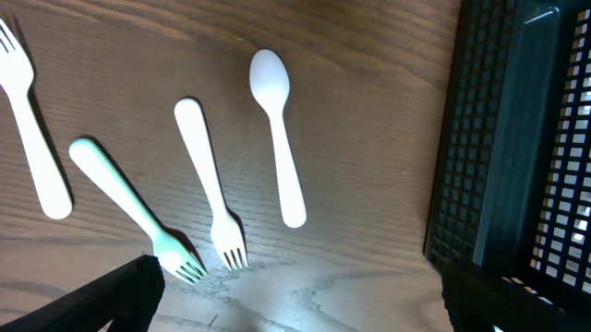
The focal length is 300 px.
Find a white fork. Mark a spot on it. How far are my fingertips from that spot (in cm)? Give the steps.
Where the fingertips would meet: pixel (295, 272), depth ≈ 9.5 cm
White fork: pixel (226, 234), depth ≈ 27.2 cm
Ahead = object depth - fingertip depth = 27.2 - 9.5 = 17.7 cm
Right of the fingertips ≈ -6.4 cm
Down from the fingertips ≈ 2.8 cm
Straight-line distance = √(ahead² + right² + down²) = √(17.7² + (-6.4)² + 2.8²) = 19.0 cm
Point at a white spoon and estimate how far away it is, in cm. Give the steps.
Pixel: (270, 79)
Edge pixels: (265, 50), (288, 226)
Apparent size = √((288 - 265)² + (226 - 50)²) = 177 px
Actual size ≈ 15.9 cm
Distance from the camera = focal length × actual size / apparent size = 300 × 15.9 / 177 = 26.9 cm
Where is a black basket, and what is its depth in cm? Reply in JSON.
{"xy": [510, 219], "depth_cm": 30.1}
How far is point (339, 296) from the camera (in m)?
0.296
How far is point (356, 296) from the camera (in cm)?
29.8
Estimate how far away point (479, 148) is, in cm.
23.0
